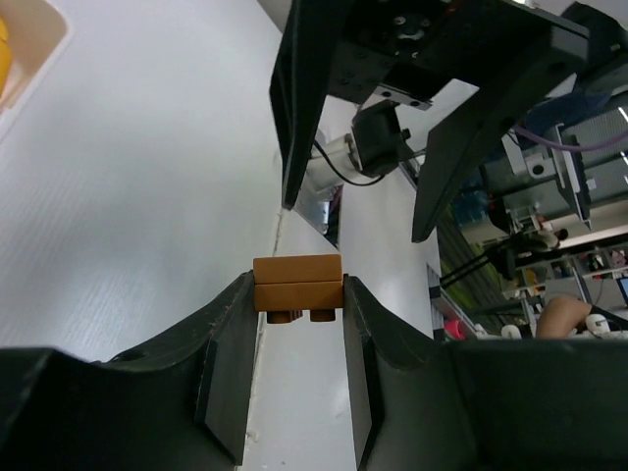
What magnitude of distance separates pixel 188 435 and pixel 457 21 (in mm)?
186

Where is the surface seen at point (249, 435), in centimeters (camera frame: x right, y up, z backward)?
(-6.4, -18.6, -35.7)

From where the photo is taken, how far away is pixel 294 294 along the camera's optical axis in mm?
135

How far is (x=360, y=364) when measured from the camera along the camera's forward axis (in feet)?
0.283

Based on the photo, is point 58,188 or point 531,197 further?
point 531,197

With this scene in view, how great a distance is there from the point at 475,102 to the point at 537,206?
15.678ft

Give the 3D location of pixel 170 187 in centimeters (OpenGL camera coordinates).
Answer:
(-14.2, 4.6, -36.9)

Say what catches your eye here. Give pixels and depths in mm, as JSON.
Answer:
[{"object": "brown lego brick", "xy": [298, 287], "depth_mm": 135}]

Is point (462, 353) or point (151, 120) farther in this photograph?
point (151, 120)

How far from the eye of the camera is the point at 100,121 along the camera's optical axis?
328 millimetres

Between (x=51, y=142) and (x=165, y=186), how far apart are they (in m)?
0.098

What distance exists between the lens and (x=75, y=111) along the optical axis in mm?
311

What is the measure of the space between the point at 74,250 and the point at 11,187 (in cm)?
5.6

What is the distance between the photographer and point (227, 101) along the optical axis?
483 millimetres

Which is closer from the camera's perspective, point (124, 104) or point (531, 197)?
point (124, 104)

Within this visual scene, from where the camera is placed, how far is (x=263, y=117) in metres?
0.542

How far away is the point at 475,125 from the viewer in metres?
0.201

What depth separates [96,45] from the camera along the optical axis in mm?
347
